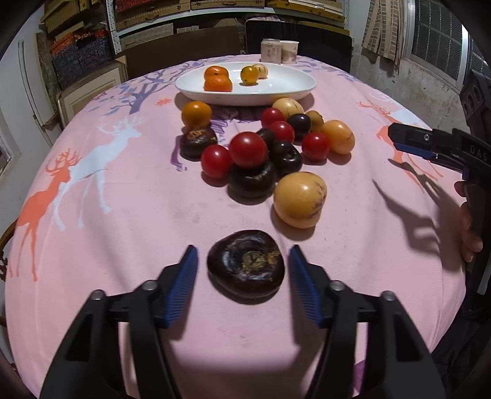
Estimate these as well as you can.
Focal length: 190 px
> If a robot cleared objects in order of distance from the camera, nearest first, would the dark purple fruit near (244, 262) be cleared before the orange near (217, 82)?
Yes
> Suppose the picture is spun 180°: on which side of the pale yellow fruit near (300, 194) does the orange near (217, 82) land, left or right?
Right
